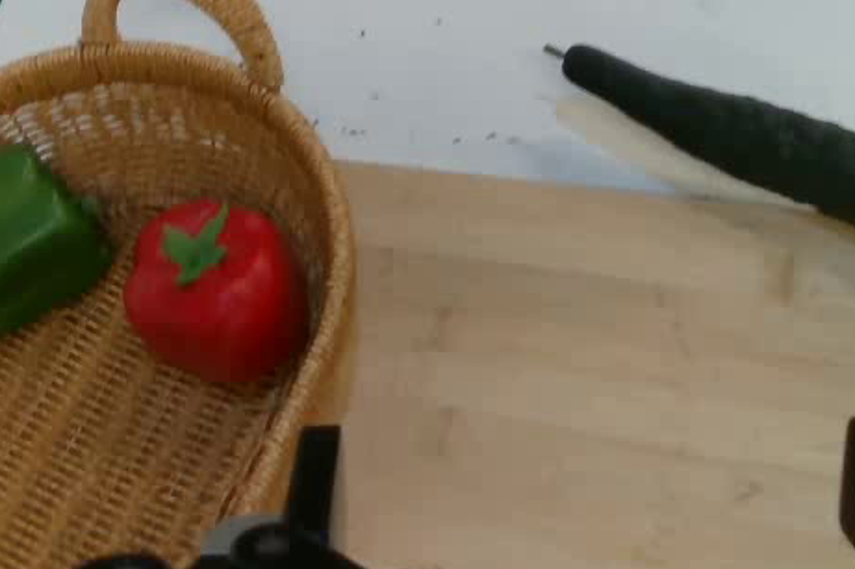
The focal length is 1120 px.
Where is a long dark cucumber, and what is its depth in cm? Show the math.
Position in the image: (789, 143)
Edge pixels: (759, 187), (794, 111)
Size in pixels = sqrt((794 - 759)^2 + (187 - 111)^2) = 84 px
Actual size: about 3.5 cm
Depth = focal length * actual size / size in pixels = 1120 * 3.5 / 84 = 46.7 cm
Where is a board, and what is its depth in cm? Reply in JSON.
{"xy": [581, 354], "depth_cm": 49.4}
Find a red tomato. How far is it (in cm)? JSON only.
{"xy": [216, 291], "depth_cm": 47.2}
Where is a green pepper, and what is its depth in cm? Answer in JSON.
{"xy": [4, 241], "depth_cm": 51.0}
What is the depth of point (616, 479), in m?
0.466
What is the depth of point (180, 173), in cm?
57.0
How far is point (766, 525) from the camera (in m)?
0.444
